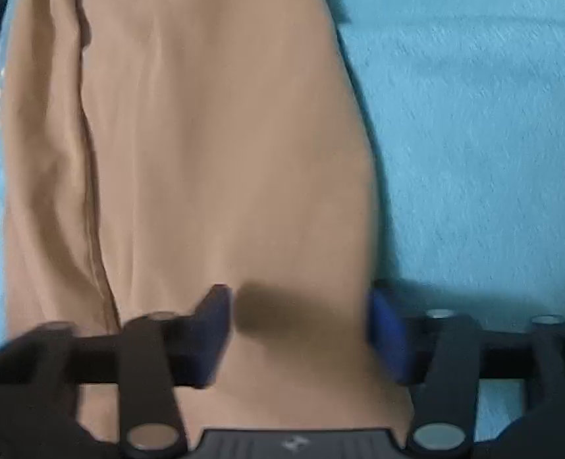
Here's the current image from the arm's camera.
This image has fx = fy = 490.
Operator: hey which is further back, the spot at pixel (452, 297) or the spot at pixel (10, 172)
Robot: The spot at pixel (10, 172).
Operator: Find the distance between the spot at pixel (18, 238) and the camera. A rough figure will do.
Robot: Approx. 28cm.
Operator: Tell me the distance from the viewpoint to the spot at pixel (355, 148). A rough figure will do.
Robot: Approx. 16cm.
